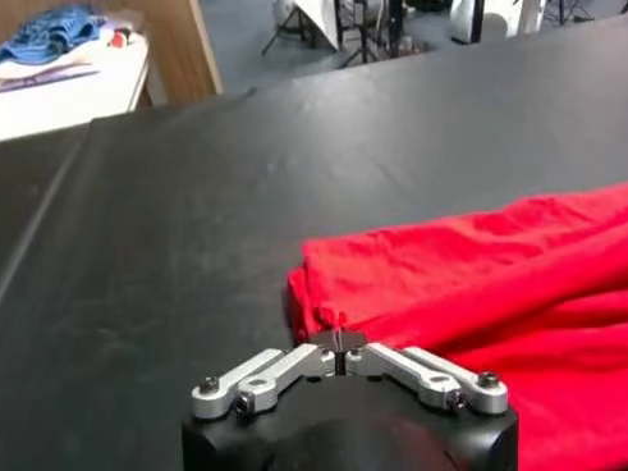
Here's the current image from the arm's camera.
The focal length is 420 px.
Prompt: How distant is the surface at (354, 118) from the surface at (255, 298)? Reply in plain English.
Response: The distance of the surface at (255, 298) from the surface at (354, 118) is about 28.1 centimetres.

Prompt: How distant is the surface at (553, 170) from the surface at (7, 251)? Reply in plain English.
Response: The distance of the surface at (7, 251) from the surface at (553, 170) is about 51.2 centimetres.

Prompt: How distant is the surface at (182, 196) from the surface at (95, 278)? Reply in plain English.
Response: The distance of the surface at (95, 278) from the surface at (182, 196) is about 11.7 centimetres.

